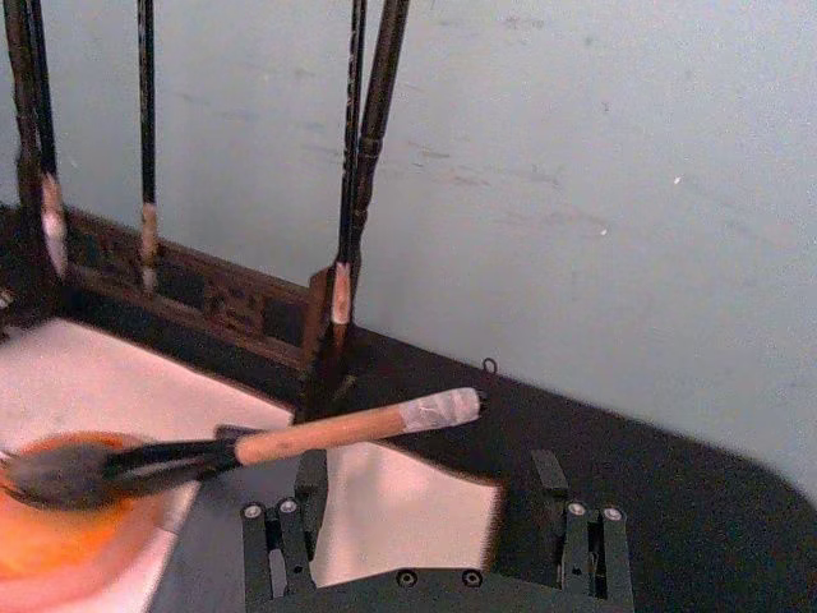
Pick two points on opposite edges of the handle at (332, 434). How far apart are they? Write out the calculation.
Actual span ≈ 11.6 cm
Opposite edges: (237, 456), (479, 401)
Span in pixels = √((479 - 237)² + (456 - 401)²) = 248 px
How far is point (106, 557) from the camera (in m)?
0.243
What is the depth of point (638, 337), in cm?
43.2
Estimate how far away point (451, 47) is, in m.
0.390
